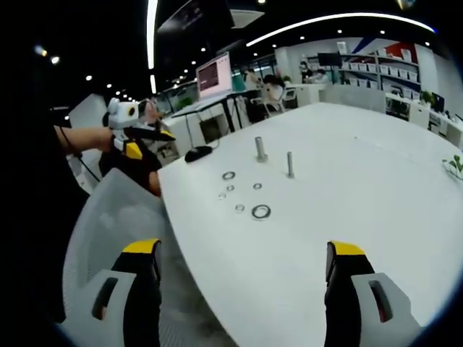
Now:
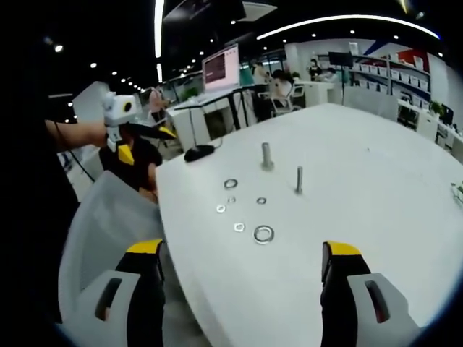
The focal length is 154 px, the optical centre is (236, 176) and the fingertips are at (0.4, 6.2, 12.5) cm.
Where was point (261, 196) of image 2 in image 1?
[257, 182]
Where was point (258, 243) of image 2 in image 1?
[256, 220]
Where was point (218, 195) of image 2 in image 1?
[217, 186]
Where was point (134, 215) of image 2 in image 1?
[141, 208]
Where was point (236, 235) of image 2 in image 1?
[235, 215]
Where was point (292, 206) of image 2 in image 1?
[286, 189]
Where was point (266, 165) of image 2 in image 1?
[260, 158]
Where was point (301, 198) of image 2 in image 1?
[294, 181]
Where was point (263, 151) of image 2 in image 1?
[257, 145]
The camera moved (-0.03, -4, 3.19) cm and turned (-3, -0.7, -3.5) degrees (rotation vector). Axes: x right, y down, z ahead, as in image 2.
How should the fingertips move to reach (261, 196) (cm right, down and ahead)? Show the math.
Same point in image 1: (257, 182)
Lens distortion: small
Without the rotation = (257, 182) rotated by (3, 0.7, 3.5) degrees = (259, 175)
Disparity in y = 175 - 196 = -21 px
Pixels from centre = 175 - 176 = -1 px
Depth = (focal length * move down - pixels from centre * move ahead) / disparity = (154 * (-4) - (-1) * 3.19) / (-21) = (-616 - (-3.19)) / (-21) = -612.81 / (-21) = 29.2 cm
Right of the camera = (x - centre x) * depth / focal length = (261 - 236) * 29.2 / 154 = 4.7 cm
Down from the camera = (y - centre y) * depth / focal length = (196 - 176) * 29.2 / 154 = 3.8 cm
From the fingertips = (right, down, depth) - fingertips = (4.7, 3.8, 29.2) - (0.4, 6.2, 12.5) = (4.3, -2.4, 16.7) cm
If I closed now, would that point be between the fingertips? no
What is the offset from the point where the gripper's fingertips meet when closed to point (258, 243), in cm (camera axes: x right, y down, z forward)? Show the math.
Same point in image 1: (256, 220)
Lens distortion: too large to triangulate
Depth by eye ~ 21.7 cm
Right of the camera ~ 3.3 cm
Down from the camera ~ 10.3 cm
From the fingertips = (right, down, depth) - fingertips = (3.3, 10.3, 21.7) - (0.4, 6.2, 12.5) = (2.9, 4.1, 9.2) cm
If I closed now, would that point be between the fingertips? no
